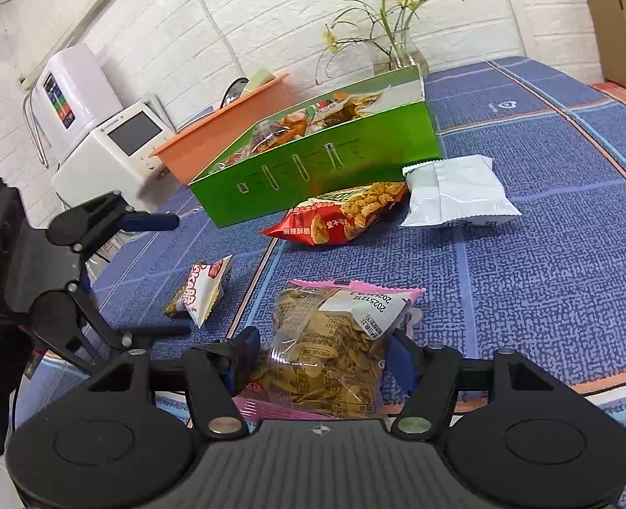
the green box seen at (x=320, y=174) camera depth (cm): 29.9
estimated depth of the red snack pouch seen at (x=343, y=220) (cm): 22.6
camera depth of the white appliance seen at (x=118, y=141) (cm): 69.1
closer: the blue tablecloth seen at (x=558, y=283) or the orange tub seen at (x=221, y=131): blue tablecloth
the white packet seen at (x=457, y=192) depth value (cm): 18.3
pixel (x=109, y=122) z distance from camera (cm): 67.8
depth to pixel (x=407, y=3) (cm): 41.7
